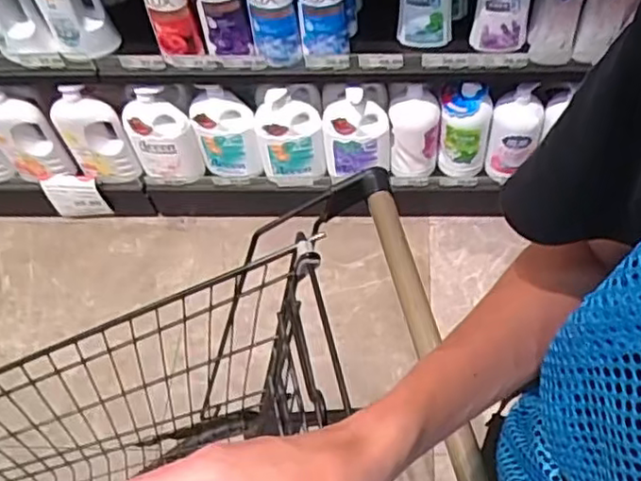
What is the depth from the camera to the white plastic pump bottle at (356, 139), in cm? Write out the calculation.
Edges: (344, 85), (344, 178)
Physical size parallel to the image plane ~ 21.9 cm
Size in the image = 178 - 85 = 93 px
Focal length ~ 650 px
Distance = focal length * physical size / size in the image = 650 * 21.9 / 93 = 153.1 cm
